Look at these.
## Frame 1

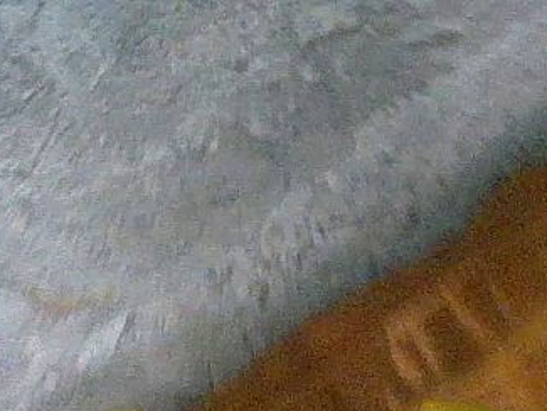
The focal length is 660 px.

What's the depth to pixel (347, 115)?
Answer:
Somewhere near 10.9 centimetres.
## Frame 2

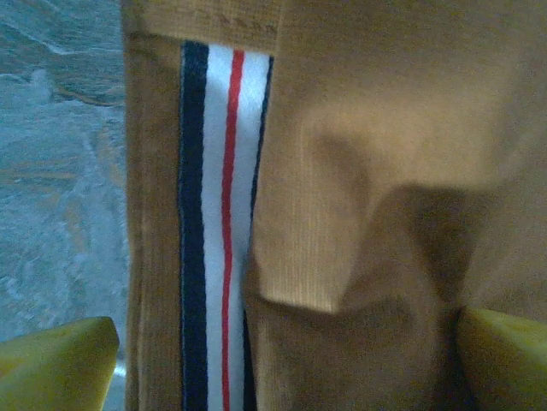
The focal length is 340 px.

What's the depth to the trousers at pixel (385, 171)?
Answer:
Somewhere near 8.9 centimetres.
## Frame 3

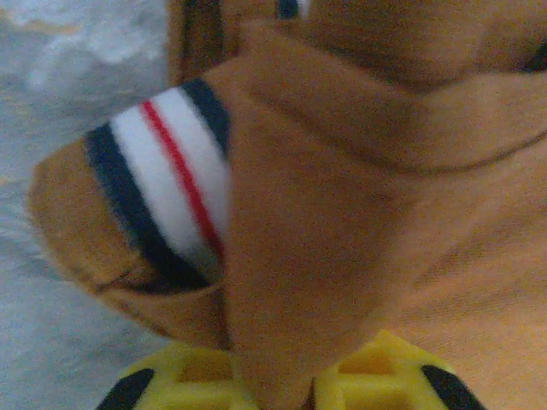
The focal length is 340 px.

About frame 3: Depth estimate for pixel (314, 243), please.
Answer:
I'd estimate 5.1 centimetres.
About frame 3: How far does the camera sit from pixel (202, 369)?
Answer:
6.4 centimetres.
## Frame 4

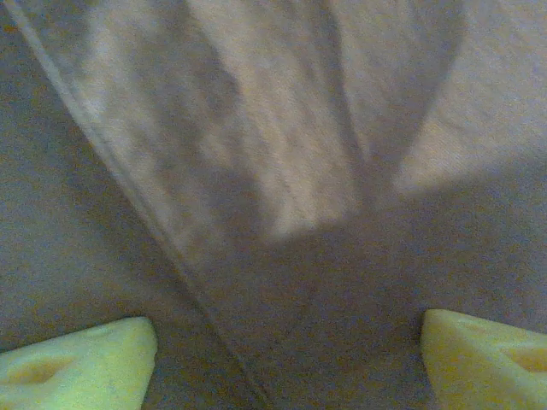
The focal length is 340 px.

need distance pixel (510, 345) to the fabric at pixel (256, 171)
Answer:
Straight line: 6.9 centimetres.
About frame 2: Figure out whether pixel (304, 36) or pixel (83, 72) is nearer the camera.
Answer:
It's pixel (304, 36).
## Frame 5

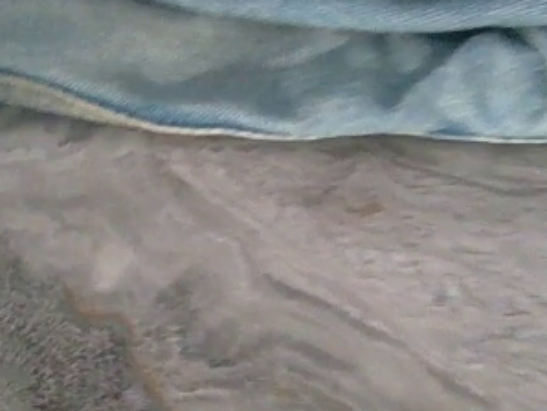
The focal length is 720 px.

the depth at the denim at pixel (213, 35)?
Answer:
Roughly 21.0 centimetres from the viewpoint.
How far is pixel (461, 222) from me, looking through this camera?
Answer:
About 18.1 centimetres.
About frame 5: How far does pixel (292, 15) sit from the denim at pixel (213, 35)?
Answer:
2.4 centimetres or so.
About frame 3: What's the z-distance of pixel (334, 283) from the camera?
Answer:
Estimated at 5.2 centimetres.
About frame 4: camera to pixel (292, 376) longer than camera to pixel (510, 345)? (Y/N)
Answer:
Y
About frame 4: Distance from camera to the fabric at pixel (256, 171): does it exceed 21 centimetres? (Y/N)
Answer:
N
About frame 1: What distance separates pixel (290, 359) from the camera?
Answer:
Pixel (290, 359) sits about 11.8 centimetres away.
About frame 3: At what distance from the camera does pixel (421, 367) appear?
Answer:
Depth: 6.1 centimetres.
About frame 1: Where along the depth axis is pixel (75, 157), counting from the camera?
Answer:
It's 11.7 centimetres away.
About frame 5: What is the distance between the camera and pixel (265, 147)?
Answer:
Depth: 20.4 centimetres.
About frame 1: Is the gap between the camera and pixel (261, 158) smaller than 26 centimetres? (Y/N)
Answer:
Y
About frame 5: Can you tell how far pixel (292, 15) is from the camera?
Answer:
Approximately 20.2 centimetres.
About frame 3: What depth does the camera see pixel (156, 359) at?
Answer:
Roughly 6.6 centimetres from the viewpoint.
